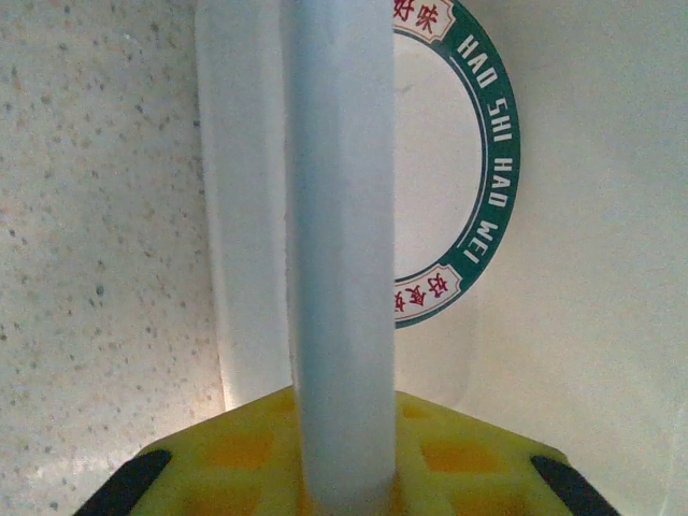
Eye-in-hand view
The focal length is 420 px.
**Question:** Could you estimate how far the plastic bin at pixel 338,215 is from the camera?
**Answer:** The depth is 5.3 cm.

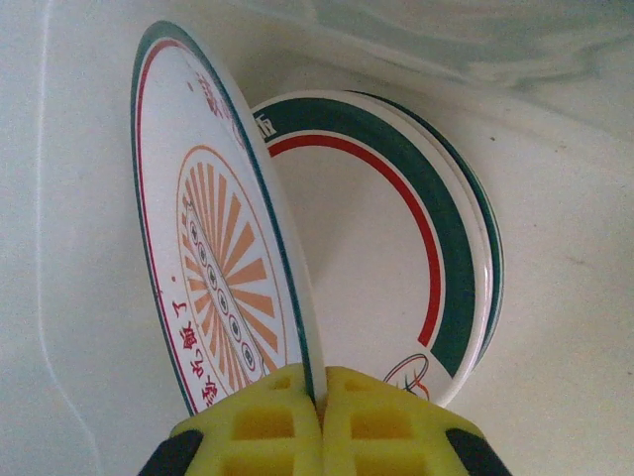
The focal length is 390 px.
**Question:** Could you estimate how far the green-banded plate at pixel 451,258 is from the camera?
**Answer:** The depth is 15.6 cm.

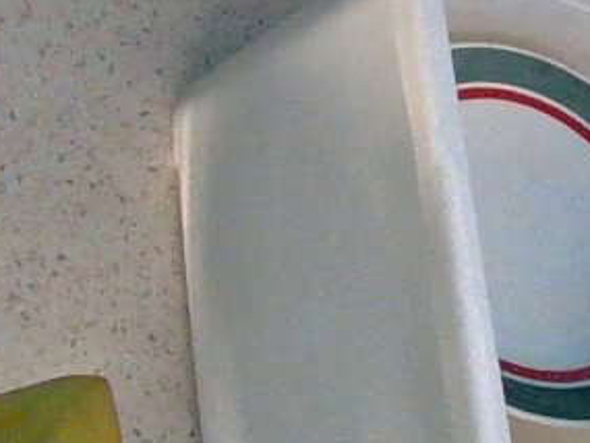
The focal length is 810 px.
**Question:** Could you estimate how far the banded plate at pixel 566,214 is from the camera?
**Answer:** The depth is 35.1 cm.

